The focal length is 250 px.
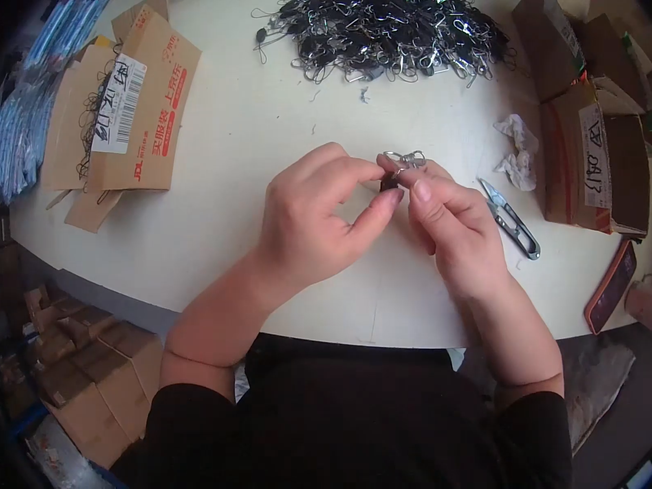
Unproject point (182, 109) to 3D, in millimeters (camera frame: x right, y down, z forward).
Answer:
(-190, -175, 252)

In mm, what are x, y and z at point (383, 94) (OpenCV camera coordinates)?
(59, -160, 227)

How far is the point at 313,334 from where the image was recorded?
284 mm

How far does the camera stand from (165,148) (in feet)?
0.81

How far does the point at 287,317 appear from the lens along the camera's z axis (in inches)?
11.25

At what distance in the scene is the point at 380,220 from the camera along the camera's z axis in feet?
0.55

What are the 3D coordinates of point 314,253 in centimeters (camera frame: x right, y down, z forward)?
(-0.7, 0.6, 15.9)

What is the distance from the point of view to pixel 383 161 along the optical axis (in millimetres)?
172

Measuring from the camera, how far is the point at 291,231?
0.494ft

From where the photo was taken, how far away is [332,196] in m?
0.15

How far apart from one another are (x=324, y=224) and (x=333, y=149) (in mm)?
50

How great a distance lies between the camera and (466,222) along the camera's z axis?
0.15 m

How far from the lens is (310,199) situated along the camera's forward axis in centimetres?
14.0
